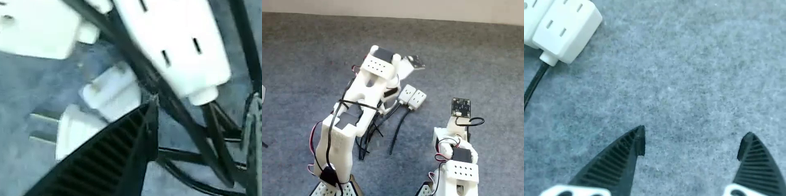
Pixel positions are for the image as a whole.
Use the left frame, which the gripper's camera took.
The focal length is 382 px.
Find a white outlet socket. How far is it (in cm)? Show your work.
Location: (170, 29)
Edge pixels: (139, 45), (214, 16)
Apparent size = √((214 - 139)² + (45 - 16)²) = 80 px
Real size ≈ 2.8 cm
Distance = focal length · real size / apparent size = 382 · 2.8 / 80 = 13.4 cm
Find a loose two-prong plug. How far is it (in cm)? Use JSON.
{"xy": [73, 128], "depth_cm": 16.9}
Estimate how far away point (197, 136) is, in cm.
16.2
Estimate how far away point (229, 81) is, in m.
0.167
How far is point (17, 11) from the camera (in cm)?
12.9
